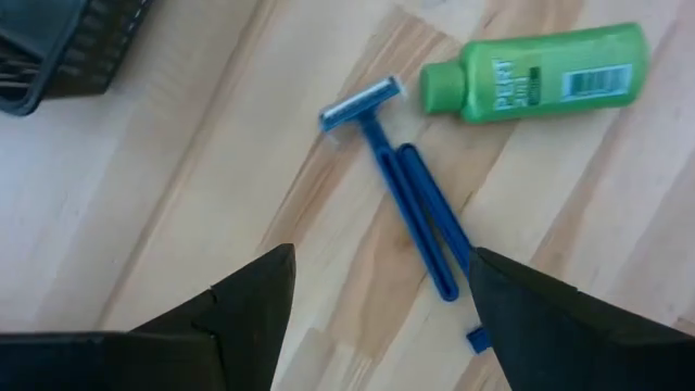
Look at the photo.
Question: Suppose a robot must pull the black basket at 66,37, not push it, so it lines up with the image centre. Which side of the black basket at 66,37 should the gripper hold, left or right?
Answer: right

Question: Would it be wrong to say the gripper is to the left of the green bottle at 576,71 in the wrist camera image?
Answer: no

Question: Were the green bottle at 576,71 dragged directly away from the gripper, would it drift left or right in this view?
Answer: right

